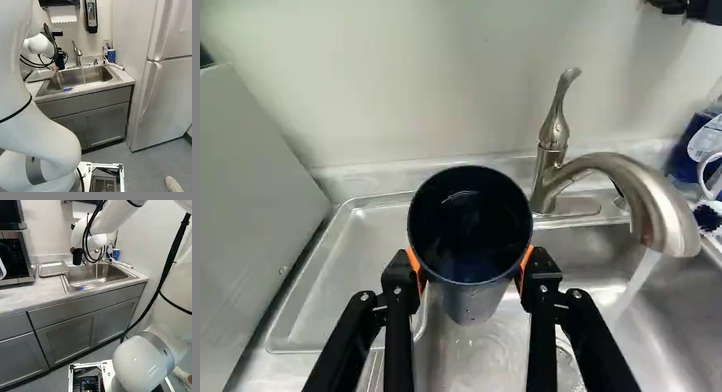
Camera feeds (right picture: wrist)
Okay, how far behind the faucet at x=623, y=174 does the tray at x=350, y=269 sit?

0.176 meters

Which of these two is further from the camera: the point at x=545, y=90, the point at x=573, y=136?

The point at x=573, y=136

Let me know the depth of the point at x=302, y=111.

0.383 meters

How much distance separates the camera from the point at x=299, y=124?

0.399 meters

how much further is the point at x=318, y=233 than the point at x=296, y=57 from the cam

0.110 meters

